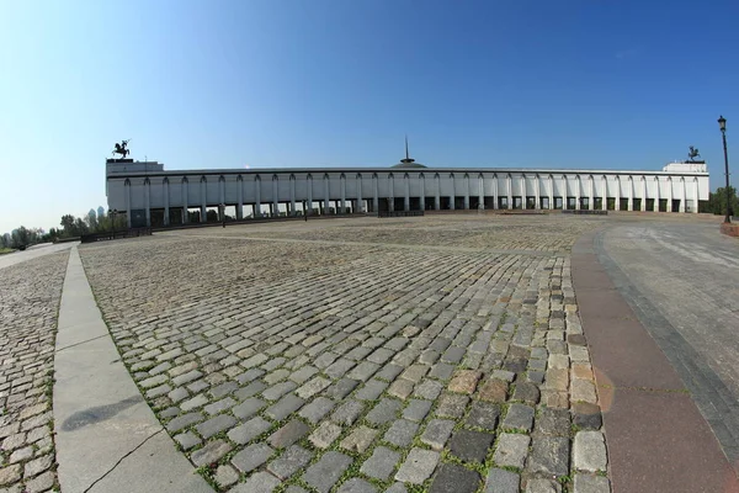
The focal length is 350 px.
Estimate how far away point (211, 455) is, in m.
2.23
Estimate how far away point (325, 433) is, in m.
2.35
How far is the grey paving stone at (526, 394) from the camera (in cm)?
270.5
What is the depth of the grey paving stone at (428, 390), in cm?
283.4
